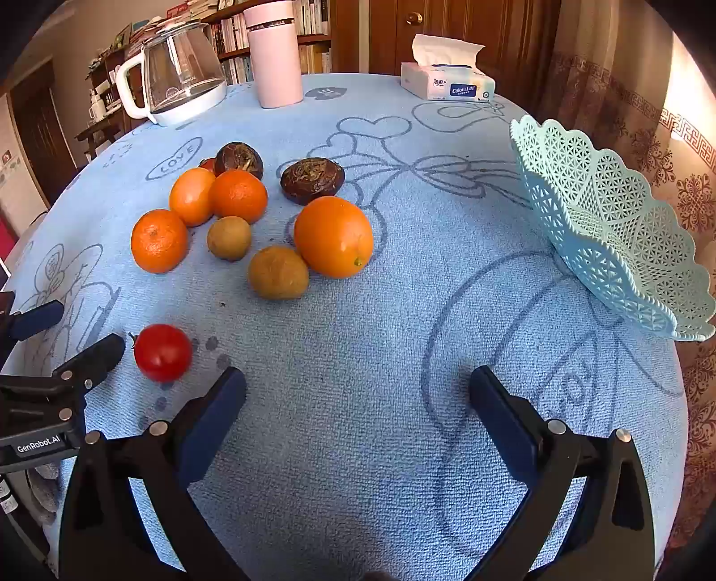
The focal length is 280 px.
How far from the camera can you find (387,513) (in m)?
0.07

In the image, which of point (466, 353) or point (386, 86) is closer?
point (466, 353)

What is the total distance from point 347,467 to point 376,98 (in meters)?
0.39

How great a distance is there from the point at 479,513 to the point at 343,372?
8.2 centimetres

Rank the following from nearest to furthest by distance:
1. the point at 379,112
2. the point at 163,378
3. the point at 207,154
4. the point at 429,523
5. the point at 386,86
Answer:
1. the point at 429,523
2. the point at 163,378
3. the point at 207,154
4. the point at 379,112
5. the point at 386,86

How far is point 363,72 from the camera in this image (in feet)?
3.21

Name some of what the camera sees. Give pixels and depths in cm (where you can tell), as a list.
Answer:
- lattice basket (627, 250)
- red tomato (162, 351): 9.2 cm
- blue cloth (358, 313): 12.5 cm

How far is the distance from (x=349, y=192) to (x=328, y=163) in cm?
2.5

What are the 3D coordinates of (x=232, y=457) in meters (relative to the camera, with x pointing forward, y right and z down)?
(0.086, -0.048, 0.065)

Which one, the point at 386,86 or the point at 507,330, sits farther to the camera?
the point at 386,86

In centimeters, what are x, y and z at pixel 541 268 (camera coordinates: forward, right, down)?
(13.9, 11.3, -1.5)

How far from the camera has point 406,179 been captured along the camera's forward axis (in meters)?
0.18

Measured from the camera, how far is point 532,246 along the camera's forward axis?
0.492 ft

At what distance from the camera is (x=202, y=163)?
0.567 feet

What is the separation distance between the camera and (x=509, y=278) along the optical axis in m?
0.14

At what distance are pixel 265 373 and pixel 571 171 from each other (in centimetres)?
28.8

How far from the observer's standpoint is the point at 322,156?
0.21 m

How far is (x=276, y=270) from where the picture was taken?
11.5 centimetres
